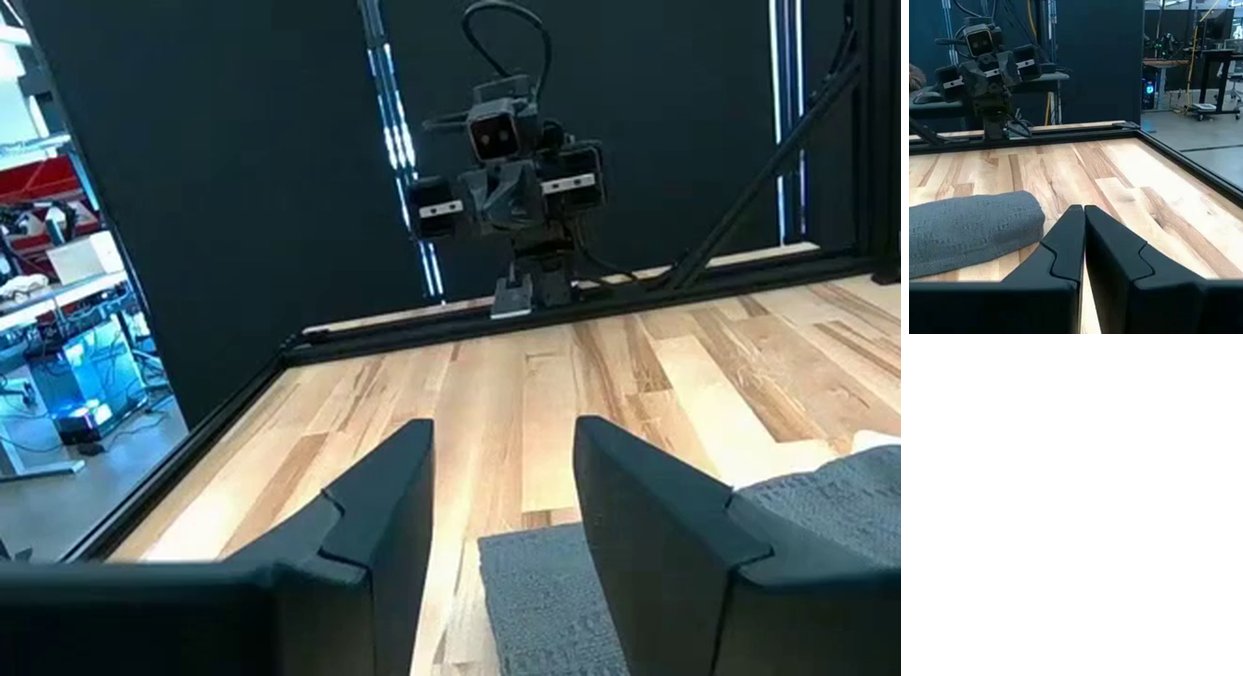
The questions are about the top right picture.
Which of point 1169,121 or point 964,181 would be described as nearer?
point 964,181

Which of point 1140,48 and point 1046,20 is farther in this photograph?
point 1140,48

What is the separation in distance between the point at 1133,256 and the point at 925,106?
114.5 cm

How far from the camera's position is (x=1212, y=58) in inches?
171.07

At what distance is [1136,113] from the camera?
289.5cm

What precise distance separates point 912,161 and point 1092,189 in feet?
1.363

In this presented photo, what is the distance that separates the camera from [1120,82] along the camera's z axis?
2.717 m

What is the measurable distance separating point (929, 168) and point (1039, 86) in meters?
0.661

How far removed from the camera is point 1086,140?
782 millimetres

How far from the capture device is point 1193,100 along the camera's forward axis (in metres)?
5.165

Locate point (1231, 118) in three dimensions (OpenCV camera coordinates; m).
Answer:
(2.395, -0.754, 4.794)

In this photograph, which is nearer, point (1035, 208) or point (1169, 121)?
point (1035, 208)

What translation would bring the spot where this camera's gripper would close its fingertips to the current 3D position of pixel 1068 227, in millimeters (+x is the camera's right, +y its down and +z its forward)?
(-6, -3, -26)

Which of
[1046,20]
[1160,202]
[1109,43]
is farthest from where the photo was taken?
[1109,43]

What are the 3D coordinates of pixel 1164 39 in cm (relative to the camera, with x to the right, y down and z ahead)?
(136.5, -197.9, 475.1)

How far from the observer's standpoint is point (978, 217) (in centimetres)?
35.8

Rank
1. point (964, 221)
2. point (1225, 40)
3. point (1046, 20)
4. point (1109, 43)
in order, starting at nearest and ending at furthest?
1. point (964, 221)
2. point (1046, 20)
3. point (1109, 43)
4. point (1225, 40)

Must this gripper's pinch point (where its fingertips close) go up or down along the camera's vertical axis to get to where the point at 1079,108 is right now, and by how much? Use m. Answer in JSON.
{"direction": "up", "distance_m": 0.537}

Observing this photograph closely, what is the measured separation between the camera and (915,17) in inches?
89.79

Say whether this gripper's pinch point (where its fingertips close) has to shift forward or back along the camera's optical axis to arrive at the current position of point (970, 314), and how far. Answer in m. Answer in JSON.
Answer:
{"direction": "back", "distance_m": 0.075}

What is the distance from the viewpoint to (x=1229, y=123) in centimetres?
450.0

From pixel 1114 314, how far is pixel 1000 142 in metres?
0.690

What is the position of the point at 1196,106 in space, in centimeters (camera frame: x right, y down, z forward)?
(188.8, -96.1, 487.3)

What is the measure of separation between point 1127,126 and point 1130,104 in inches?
81.67

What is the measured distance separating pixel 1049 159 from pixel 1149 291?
0.604 metres

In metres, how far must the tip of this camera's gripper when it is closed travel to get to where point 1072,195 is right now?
0.396

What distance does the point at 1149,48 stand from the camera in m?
4.871
